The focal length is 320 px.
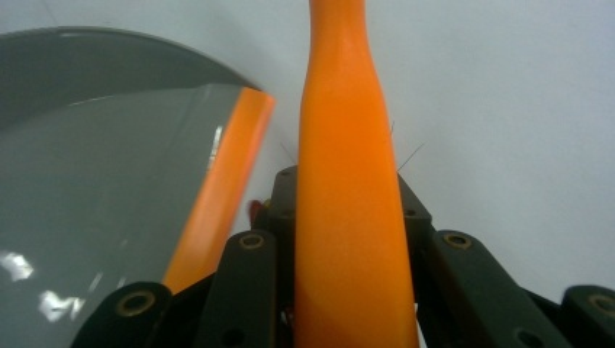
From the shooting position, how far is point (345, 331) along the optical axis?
0.061 metres

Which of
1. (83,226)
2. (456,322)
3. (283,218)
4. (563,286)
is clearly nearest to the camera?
(456,322)

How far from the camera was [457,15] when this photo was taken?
0.181m

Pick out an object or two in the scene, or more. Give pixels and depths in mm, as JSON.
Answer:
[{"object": "orange brush handle", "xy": [348, 180], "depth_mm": 75}, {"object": "dustpan", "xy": [93, 166], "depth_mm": 154}]

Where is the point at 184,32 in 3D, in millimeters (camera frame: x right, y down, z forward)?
(-73, -84, 187)

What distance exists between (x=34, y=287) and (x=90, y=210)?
1.44 inches

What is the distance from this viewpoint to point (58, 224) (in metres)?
0.143

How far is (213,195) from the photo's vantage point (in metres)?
0.135

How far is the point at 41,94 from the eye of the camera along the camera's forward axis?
0.513ft

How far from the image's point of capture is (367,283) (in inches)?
2.54

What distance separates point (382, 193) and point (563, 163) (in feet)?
0.397

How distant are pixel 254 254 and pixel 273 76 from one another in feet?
0.404

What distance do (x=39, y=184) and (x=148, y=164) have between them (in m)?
0.053

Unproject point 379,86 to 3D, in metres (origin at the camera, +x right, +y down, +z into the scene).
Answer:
(0.020, -0.025, 0.089)

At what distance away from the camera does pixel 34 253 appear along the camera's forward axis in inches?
5.43

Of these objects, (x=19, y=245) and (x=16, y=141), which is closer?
(x=19, y=245)

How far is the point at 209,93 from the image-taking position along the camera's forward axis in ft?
0.549

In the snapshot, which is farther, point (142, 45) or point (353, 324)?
point (142, 45)
